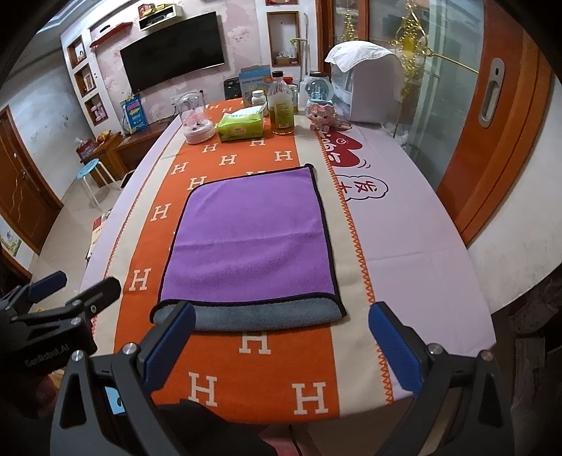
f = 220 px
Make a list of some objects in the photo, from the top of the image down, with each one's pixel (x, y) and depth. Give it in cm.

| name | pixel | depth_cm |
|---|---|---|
| blue cardboard box | [251, 79] | 62.9 |
| plastic bottle | [258, 98] | 64.1 |
| plastic bottle | [281, 113] | 54.1 |
| green tissue pack | [246, 123] | 55.7 |
| clear dome pink ornament | [198, 128] | 60.0 |
| purple towel | [254, 252] | 35.9 |

